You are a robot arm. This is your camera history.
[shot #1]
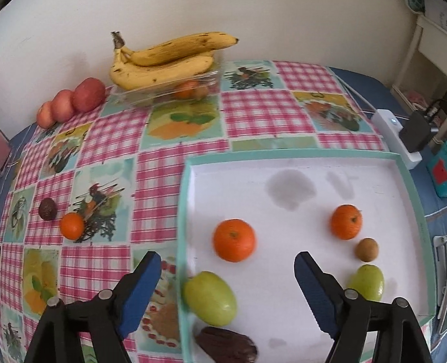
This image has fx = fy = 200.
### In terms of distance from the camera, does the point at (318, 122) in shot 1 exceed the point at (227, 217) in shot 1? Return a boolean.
True

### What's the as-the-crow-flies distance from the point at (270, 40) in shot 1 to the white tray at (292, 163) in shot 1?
About 31.9cm.

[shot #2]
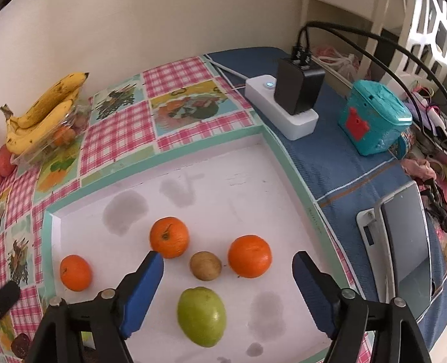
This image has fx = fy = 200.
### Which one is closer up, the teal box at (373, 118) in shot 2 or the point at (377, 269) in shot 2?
The point at (377, 269) in shot 2.

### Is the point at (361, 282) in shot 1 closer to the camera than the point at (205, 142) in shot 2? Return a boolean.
True

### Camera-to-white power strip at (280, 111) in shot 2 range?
About 23.5cm.

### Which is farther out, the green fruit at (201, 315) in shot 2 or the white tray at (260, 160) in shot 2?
The white tray.

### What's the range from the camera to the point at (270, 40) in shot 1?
About 35.0cm.

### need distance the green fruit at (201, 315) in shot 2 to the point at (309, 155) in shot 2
About 21.1cm.

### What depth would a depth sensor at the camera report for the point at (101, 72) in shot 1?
About 36.2cm.

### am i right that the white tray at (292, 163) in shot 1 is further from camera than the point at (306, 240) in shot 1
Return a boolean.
True

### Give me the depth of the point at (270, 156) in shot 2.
About 21.4cm.

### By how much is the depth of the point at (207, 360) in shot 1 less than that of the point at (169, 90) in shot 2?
18.8cm.

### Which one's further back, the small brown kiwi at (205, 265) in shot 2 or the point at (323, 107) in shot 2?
The point at (323, 107) in shot 2.

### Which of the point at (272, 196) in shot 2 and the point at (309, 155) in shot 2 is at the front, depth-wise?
The point at (272, 196) in shot 2.

